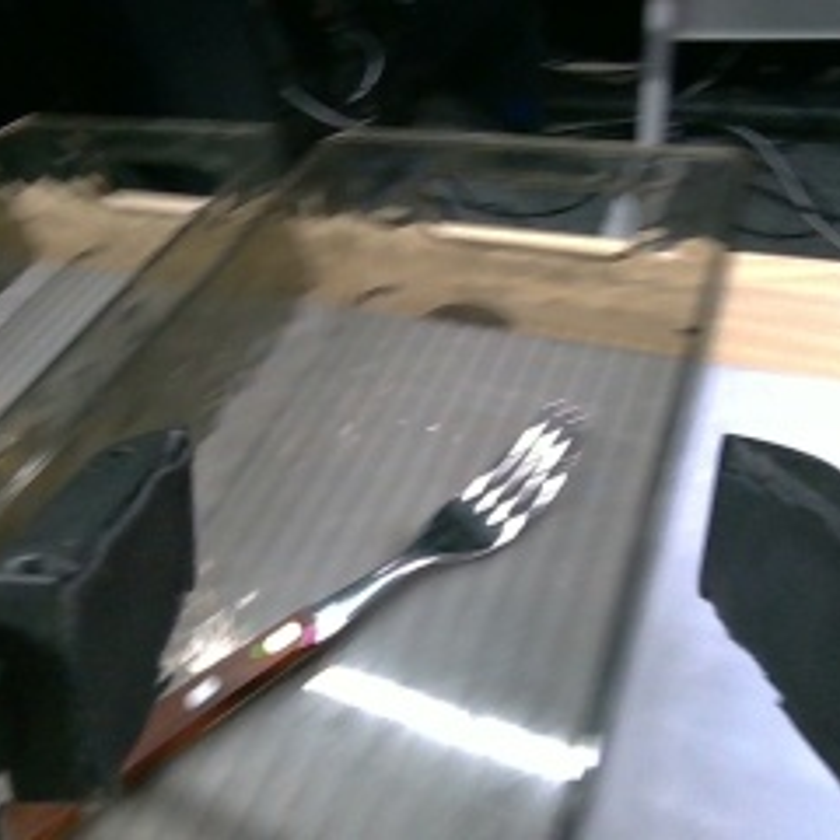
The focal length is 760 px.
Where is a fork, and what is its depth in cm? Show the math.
Location: (505, 498)
Edge pixels: (123, 780), (575, 439)
Size in pixels = √((575 - 123)² + (780 - 439)²) = 566 px
True size ≈ 17.8 cm
Distance from the camera = focal length × true size / size in pixels = 760 × 17.8 / 566 = 23.9 cm
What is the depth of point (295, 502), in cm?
27.2
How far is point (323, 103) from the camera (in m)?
1.517
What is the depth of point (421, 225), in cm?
31.3
